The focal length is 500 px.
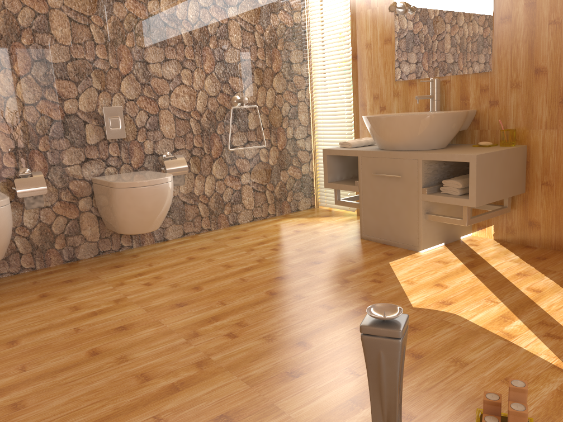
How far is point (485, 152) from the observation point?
2.54m

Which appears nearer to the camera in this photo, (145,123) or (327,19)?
(145,123)

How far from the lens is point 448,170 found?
2883 mm

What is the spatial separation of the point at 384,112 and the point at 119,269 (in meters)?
2.06

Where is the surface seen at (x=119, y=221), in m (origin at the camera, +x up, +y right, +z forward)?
(-0.06, -0.94, 2.89)

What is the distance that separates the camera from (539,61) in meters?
2.61

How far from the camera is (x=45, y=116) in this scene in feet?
9.43

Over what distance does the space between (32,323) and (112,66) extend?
1.65m

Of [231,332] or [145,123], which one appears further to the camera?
[145,123]

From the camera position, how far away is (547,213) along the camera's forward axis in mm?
2722

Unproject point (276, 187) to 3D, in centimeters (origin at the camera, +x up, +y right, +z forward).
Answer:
(19, -4, 395)

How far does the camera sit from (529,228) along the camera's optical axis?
2.81 meters

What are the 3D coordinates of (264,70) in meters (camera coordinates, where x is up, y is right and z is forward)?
(1.06, -0.13, 3.74)

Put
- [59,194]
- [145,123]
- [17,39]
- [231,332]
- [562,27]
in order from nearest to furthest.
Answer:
1. [231,332]
2. [562,27]
3. [17,39]
4. [59,194]
5. [145,123]

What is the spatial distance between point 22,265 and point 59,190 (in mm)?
484

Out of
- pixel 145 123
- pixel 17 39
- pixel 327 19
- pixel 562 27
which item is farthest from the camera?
pixel 327 19

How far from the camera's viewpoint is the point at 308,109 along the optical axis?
406 centimetres

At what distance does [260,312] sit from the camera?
2141 millimetres

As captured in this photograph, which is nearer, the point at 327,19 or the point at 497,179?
the point at 497,179

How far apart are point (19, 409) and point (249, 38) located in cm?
288

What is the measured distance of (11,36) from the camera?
2720 mm

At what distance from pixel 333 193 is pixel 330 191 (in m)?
0.06

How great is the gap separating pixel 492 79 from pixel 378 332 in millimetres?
2402
